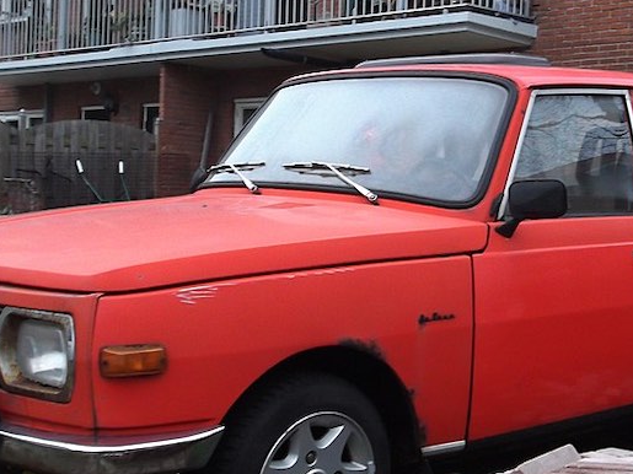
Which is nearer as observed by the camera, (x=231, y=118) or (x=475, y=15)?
(x=475, y=15)

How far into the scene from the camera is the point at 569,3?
41.7 ft

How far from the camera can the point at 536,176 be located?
436cm

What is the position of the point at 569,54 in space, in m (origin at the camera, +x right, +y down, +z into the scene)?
(2.91, -2.10, 12.78)

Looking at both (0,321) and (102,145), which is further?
(102,145)

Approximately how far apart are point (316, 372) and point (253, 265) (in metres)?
0.43

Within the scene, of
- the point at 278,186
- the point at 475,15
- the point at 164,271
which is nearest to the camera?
the point at 164,271

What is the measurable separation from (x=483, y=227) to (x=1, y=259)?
1.65 meters

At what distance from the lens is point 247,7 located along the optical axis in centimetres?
1516

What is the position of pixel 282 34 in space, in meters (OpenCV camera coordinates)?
(-0.43, -2.57, 14.33)

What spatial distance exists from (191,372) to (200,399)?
86 millimetres

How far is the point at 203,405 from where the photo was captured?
10.5 ft

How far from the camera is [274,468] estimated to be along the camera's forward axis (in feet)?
11.1

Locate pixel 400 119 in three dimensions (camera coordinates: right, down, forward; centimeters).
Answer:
(34, -47, 450)

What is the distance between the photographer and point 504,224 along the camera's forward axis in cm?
405

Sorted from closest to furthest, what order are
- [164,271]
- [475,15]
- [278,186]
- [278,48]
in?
[164,271], [278,186], [475,15], [278,48]

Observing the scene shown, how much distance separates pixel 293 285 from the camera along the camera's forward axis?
3.42 m

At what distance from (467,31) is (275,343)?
937 cm

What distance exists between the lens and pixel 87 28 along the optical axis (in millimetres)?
17670

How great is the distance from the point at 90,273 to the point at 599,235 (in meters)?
2.20

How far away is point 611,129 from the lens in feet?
15.6

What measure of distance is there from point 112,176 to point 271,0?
3225 mm

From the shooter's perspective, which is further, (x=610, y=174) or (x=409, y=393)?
(x=610, y=174)
